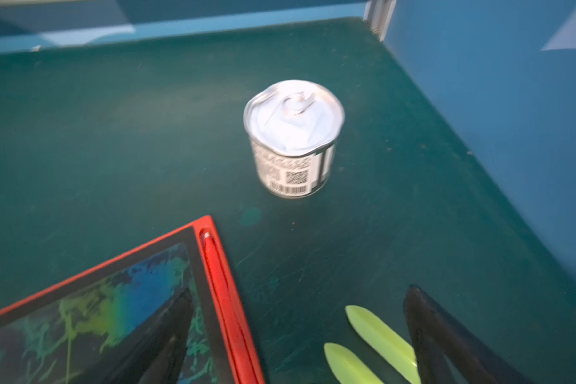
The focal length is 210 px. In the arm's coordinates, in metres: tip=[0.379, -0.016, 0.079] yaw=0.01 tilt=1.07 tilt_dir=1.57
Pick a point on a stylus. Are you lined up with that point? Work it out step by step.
Stylus: at (222, 289)
Where the gripper would land if lowered vertically: (292, 317)
Gap right in the picture ~ -0.053 m
Gap up in the picture ~ 0.017 m
Picture right, in the arm's axes = (cos(yaw), sin(yaw)) = (cos(0.01), sin(0.01)) = (1.000, 0.010)
Picture up, in the arm's axes = (-sin(yaw), cos(yaw)) = (-0.010, 1.000)
Move = gap right * picture right + gap up * picture up = -0.053 * (1.000, 0.010) + 0.017 * (-0.010, 1.000) = (-0.053, 0.016) m
Target = tip + move = (0.379, -0.016) + (-0.053, 0.016) = (0.326, 0.000) m
Length of the move = sqrt((-0.053)**2 + 0.016**2) = 0.055 m
Lined up (within 0.02 m)? 0.055 >= 0.02, so no
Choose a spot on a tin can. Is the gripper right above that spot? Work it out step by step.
Tin can: at (293, 139)
Where the gripper would land if lowered vertically: (292, 317)
Gap right in the picture ~ -0.001 m
Gap up in the picture ~ 0.105 m
Picture right, in the arm's axes = (cos(yaw), sin(yaw)) = (cos(0.01), sin(0.01)) = (1.000, 0.010)
Picture up, in the arm's axes = (-sin(yaw), cos(yaw)) = (-0.010, 1.000)
Move = gap right * picture right + gap up * picture up = -0.001 * (1.000, 0.010) + 0.105 * (-0.010, 1.000) = (-0.002, 0.105) m
Target = tip + move = (0.379, -0.016) + (-0.002, 0.105) = (0.377, 0.089) m
Length of the move = sqrt((-0.002)**2 + 0.105**2) = 0.105 m
Lined up (within 0.02 m)? 0.105 >= 0.02, so no
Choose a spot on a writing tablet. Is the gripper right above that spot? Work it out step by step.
Writing tablet: at (95, 309)
Where the gripper would land if lowered vertically: (292, 317)
Gap right in the picture ~ -0.139 m
Gap up in the picture ~ 0.002 m
Picture right, in the arm's axes = (cos(yaw), sin(yaw)) = (cos(0.01), sin(0.01)) = (1.000, 0.010)
Picture up, in the arm's axes = (-sin(yaw), cos(yaw)) = (-0.010, 1.000)
Move = gap right * picture right + gap up * picture up = -0.139 * (1.000, 0.010) + 0.002 * (-0.010, 1.000) = (-0.139, 0.001) m
Target = tip + move = (0.379, -0.016) + (-0.139, 0.001) = (0.240, -0.015) m
Length of the move = sqrt((-0.139)**2 + 0.001**2) = 0.139 m
Lined up (within 0.02 m)? 0.139 >= 0.02, so no
